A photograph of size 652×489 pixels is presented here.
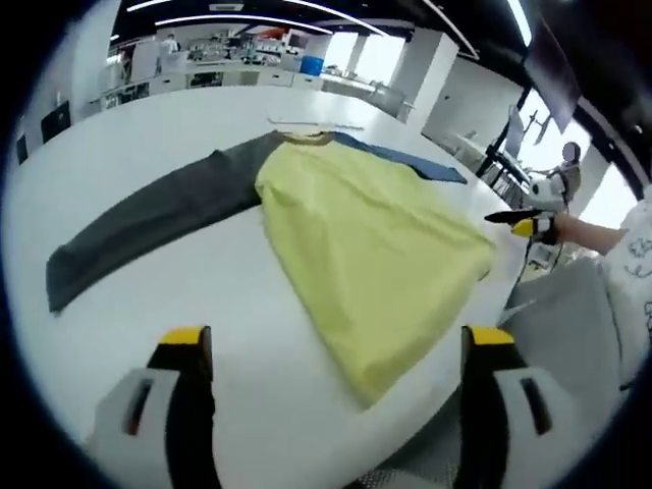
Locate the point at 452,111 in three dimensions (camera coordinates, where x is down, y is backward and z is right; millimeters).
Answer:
(-3007, -3883, 2805)

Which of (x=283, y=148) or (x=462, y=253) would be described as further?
(x=283, y=148)

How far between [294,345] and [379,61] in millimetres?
6668

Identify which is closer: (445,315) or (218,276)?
(218,276)

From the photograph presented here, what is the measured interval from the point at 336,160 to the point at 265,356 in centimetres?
32.2

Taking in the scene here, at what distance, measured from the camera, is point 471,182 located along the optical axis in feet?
1.974

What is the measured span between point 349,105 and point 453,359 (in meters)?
1.022

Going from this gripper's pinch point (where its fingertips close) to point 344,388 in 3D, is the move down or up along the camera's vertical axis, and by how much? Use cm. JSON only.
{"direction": "down", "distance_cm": 6.1}

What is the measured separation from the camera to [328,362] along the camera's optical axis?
0.142 meters

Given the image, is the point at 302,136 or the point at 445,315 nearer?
the point at 445,315

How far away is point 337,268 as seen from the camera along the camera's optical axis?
199mm

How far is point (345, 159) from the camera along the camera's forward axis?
0.377 m

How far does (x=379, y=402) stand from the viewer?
4.94 inches

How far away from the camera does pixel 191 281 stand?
15.0cm

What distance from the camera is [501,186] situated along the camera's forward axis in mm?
1627

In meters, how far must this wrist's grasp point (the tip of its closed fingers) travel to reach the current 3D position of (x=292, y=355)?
0.048

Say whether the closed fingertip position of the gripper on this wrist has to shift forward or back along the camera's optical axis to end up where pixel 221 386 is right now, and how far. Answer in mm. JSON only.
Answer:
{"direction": "back", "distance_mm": 19}

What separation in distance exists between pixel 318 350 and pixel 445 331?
0.134 m

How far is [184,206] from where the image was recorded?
199mm

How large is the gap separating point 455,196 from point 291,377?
1.633 ft

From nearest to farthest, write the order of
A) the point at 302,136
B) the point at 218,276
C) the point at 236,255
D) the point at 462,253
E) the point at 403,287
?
the point at 218,276 < the point at 236,255 < the point at 403,287 < the point at 462,253 < the point at 302,136

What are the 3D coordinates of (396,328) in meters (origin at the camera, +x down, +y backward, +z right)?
(0.081, -0.174, 0.055)

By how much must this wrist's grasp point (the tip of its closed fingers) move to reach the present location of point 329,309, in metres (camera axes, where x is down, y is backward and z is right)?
(0.009, -0.047, -0.002)

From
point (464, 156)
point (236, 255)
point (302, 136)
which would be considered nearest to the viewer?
point (236, 255)

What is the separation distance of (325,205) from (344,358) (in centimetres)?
17.6

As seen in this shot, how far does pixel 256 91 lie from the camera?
701 mm

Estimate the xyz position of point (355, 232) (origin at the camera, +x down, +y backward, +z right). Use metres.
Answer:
(-0.006, -0.244, 0.023)
